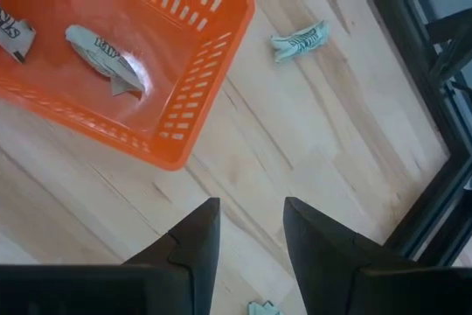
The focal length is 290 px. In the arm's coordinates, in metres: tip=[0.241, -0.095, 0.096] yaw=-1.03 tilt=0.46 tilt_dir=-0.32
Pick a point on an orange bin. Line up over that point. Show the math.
Orange bin: pixel (181, 35)
Where the gripper would land: (186, 174)
Gap right in the picture ≈ -0.004 m
Gap up in the picture ≈ 0.103 m
Picture right, in the arm's axes = (cos(yaw), sin(yaw)) = (cos(-1.03), sin(-1.03)) = (0.515, -0.857)
Picture up, in the arm's axes = (-sin(yaw), cos(yaw)) = (0.857, 0.515)
Move = gap right × picture right + gap up × picture up = -0.004 × (0.515, -0.857) + 0.103 × (0.857, 0.515) = (0.086, 0.056) m
Goal = tip + move = (0.241, -0.095) + (0.086, 0.056) = (0.327, -0.039) m
Length of the move = √(0.086² + 0.056²) = 0.103 m
Lined up to begin with (within 0.02 m)? 0.103 ≥ 0.02, so no
